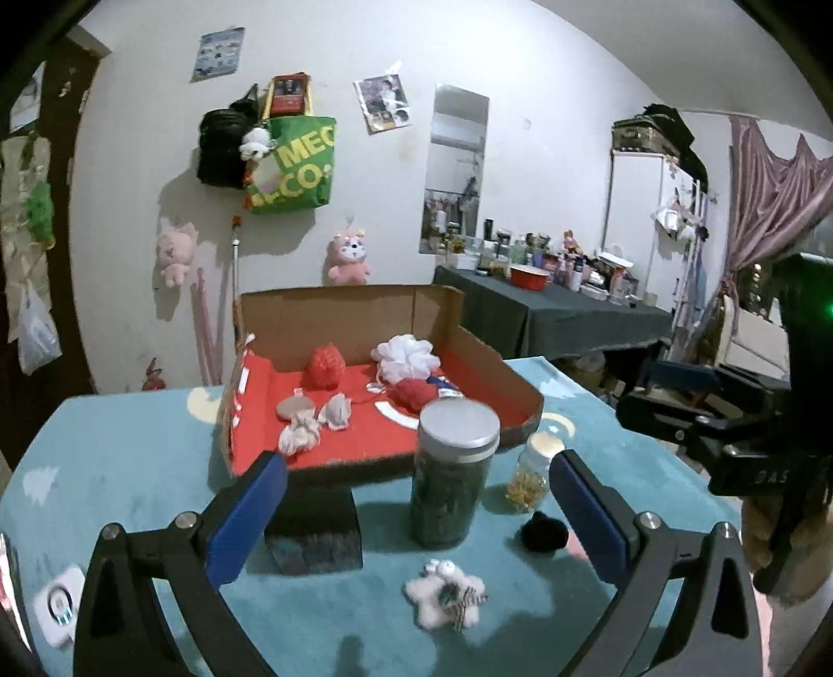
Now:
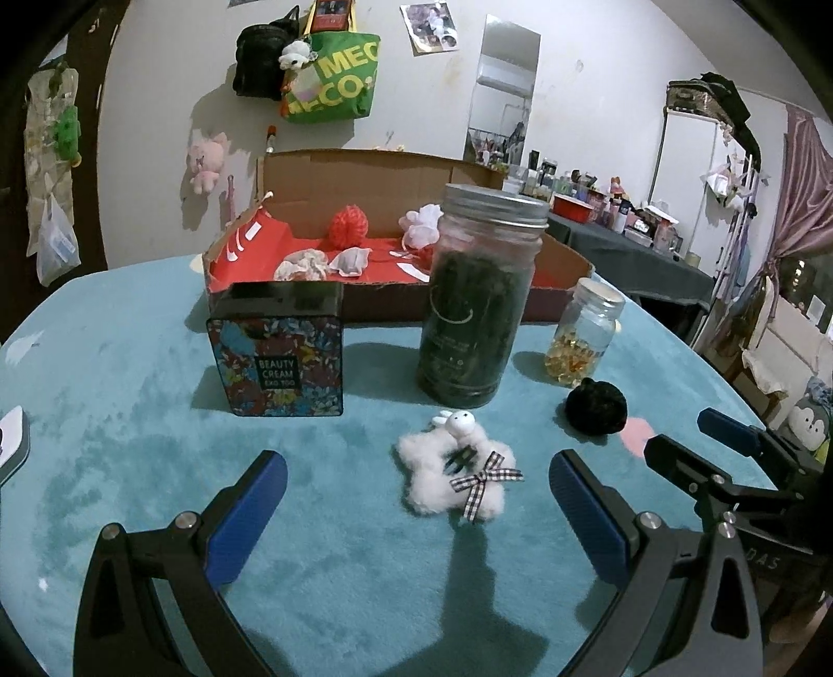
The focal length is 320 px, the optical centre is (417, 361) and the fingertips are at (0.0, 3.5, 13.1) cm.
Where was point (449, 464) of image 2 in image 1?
[441, 597]
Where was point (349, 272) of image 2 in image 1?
[337, 425]
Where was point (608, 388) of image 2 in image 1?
[553, 522]
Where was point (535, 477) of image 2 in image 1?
[499, 596]
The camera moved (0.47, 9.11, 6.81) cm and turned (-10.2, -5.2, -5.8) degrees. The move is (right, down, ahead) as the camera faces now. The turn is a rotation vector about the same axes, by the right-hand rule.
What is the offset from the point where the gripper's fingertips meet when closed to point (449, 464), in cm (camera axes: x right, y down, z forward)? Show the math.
In image 1: (441, 597)
Lens distortion: too large to triangulate
Depth by eye: about 14.5 cm
Right of the camera: about 1.5 cm
Down from the camera: about 4.9 cm
From the fingertips = (right, down, depth) - fingertips = (1.5, 4.9, 14.5) - (0.0, 3.5, 13.1) = (1.5, 1.4, 1.4) cm
Between the fingers? maybe
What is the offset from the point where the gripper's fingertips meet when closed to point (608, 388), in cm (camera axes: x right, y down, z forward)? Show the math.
In image 1: (553, 522)
Lens distortion: too large to triangulate
Depth by eye: about 17.5 cm
Right of the camera: about 12.0 cm
Down from the camera: about 1.7 cm
From the fingertips = (right, down, depth) - fingertips = (12.0, 1.7, 17.5) - (0.0, 3.5, 13.1) = (12.0, -1.8, 4.4) cm
Between the fingers? no
